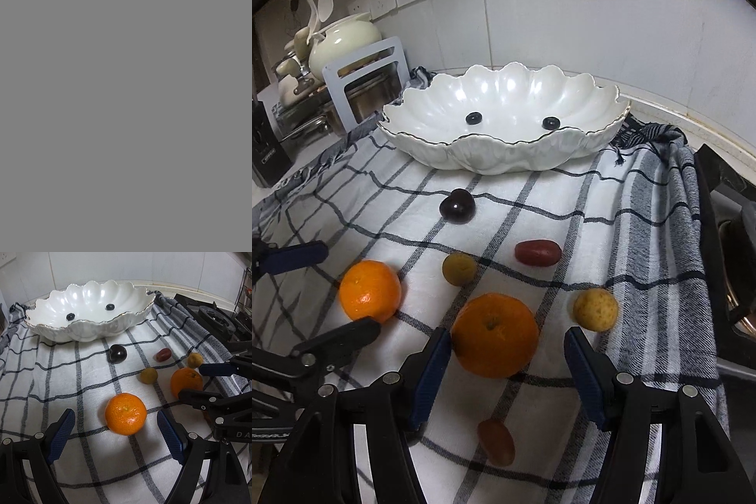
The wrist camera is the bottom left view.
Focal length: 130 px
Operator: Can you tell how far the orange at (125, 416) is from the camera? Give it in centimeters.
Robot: 11.4 cm
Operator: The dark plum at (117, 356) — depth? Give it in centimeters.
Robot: 18.3 cm
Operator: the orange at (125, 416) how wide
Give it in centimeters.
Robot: 4.2 cm
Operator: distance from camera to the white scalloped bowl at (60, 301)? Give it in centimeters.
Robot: 28.0 cm
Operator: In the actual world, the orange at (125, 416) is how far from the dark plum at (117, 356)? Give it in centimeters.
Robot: 9.6 cm
